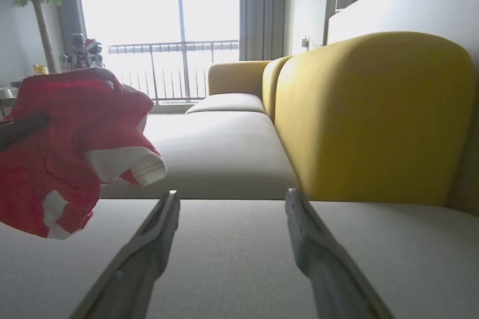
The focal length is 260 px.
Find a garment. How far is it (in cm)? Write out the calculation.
Pixel: (91, 148)
Edges: (54, 74), (84, 225)
Span in the image = √((84 − 54)² + (225 − 74)²) = 154 px
Actual span ≈ 14.6 cm
Depth = focal length × actual span / span in the image = 260 × 14.6 / 154 = 24.6 cm
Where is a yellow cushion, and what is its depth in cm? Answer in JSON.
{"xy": [376, 93], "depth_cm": 52.7}
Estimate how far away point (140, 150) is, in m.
0.239
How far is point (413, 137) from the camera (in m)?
0.534
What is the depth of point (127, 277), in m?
0.072
